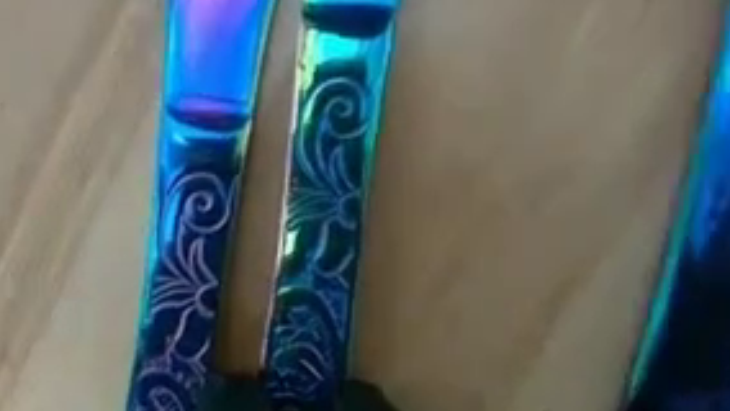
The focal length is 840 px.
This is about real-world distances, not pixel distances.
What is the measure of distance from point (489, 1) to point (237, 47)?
0.028 m

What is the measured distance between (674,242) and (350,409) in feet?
0.130

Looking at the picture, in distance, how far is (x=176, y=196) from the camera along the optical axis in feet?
0.313

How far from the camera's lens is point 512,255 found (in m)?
0.098

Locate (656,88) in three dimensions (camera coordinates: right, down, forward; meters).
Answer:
(0.030, -0.012, 0.096)

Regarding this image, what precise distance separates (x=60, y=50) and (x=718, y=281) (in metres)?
0.078

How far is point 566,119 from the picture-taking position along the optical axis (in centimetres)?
9.7

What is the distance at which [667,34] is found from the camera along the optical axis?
0.096 metres

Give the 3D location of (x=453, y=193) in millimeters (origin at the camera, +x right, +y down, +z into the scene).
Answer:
(10, -1, 97)

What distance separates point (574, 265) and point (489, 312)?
1.1 cm

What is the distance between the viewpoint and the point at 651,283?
0.322ft

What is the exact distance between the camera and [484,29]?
96 mm

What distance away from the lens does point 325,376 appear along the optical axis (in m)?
0.097

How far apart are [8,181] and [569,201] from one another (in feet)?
0.217

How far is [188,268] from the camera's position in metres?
0.096

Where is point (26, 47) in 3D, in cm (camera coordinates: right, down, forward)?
(-4.1, -1.9, 9.7)

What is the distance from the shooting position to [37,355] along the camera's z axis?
10.0 centimetres
